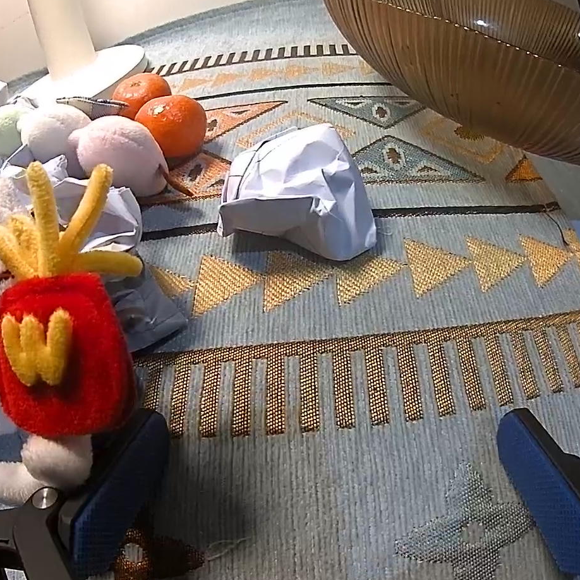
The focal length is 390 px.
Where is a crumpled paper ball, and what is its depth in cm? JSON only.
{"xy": [301, 189], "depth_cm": 13.2}
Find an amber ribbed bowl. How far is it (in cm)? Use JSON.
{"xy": [516, 62], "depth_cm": 10.7}
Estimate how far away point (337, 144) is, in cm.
13.5
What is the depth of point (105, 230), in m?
0.108
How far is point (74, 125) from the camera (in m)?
0.129
